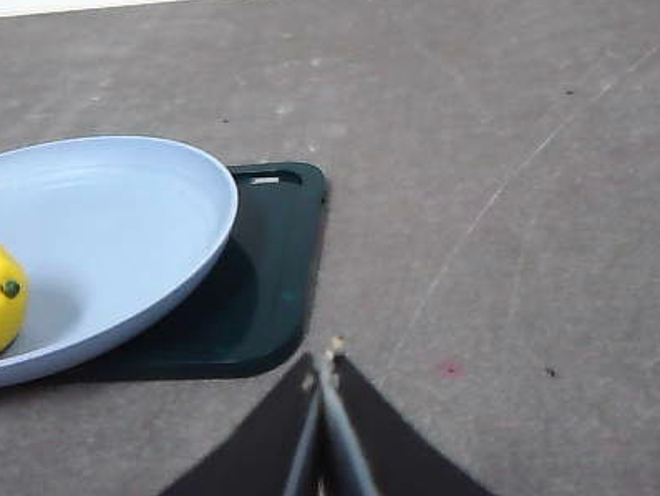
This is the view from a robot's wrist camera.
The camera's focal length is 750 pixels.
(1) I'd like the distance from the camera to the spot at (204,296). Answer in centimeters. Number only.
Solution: 34.2
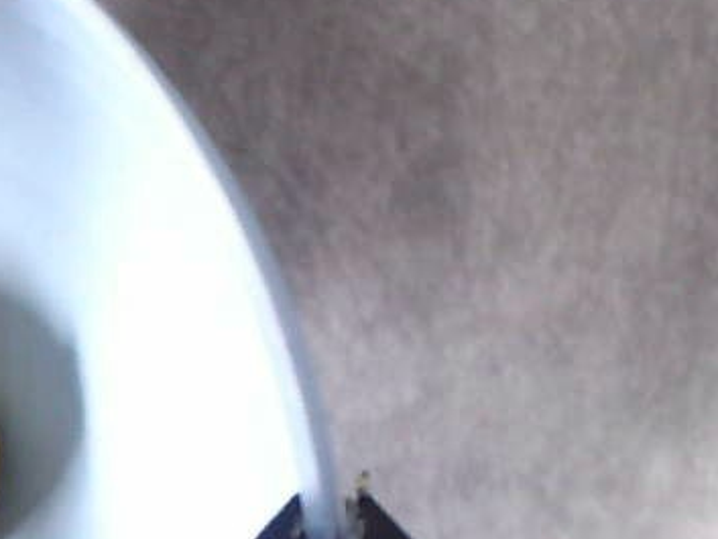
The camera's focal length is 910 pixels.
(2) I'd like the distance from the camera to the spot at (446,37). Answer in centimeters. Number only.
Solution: 24.2
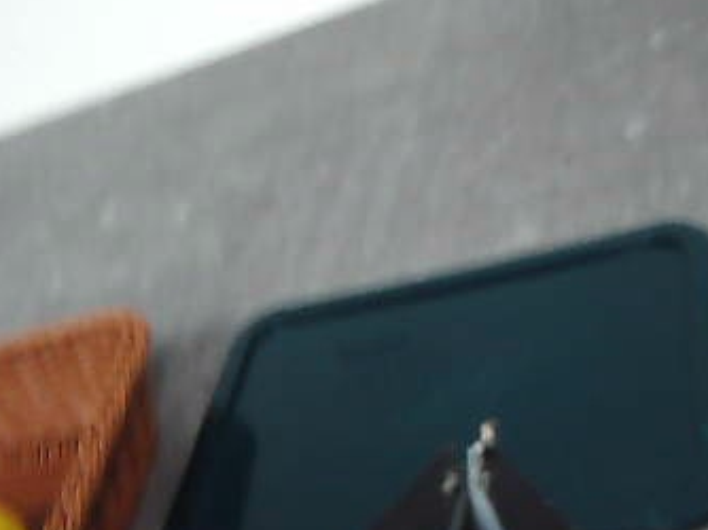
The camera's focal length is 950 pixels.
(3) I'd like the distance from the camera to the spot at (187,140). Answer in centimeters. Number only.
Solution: 76.6
